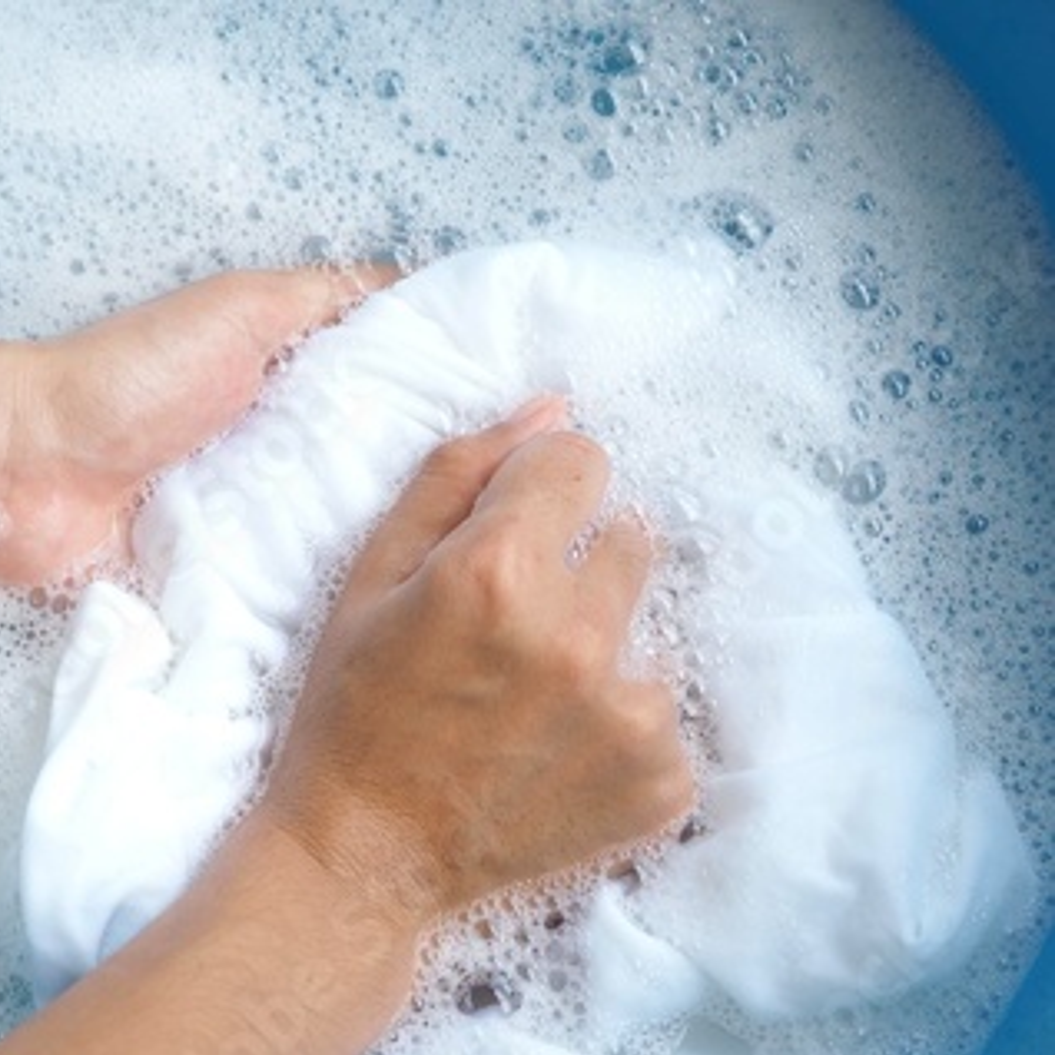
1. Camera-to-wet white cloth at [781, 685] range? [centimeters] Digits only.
62.9
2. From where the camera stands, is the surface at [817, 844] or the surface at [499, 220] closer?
surface at [817, 844]
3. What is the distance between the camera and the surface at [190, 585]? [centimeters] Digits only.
64.4
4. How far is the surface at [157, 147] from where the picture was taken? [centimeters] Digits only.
72.4
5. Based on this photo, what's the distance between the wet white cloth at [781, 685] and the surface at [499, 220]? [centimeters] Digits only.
16.4
